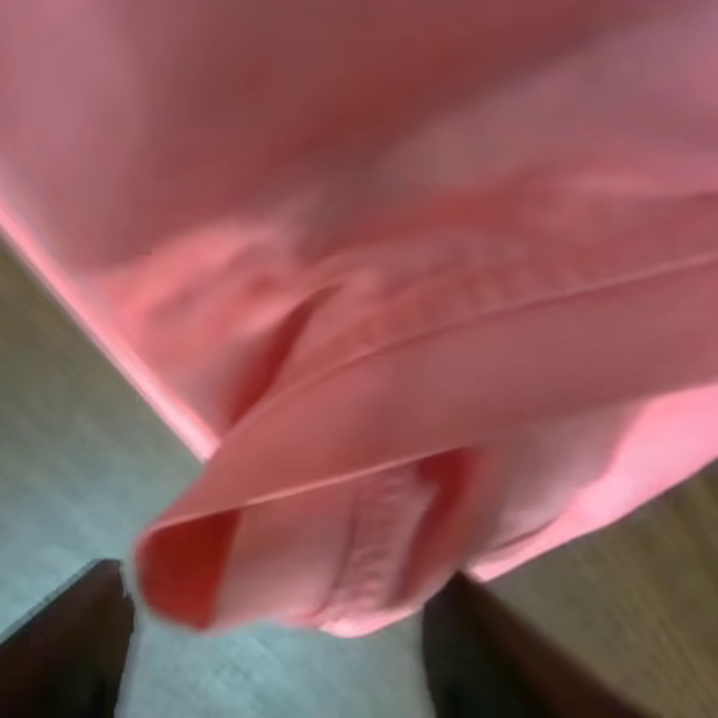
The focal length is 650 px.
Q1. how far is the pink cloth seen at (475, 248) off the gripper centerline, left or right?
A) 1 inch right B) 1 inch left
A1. A

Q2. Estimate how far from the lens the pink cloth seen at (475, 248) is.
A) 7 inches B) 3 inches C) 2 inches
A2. B

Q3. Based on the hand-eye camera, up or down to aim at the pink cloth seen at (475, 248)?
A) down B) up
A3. B

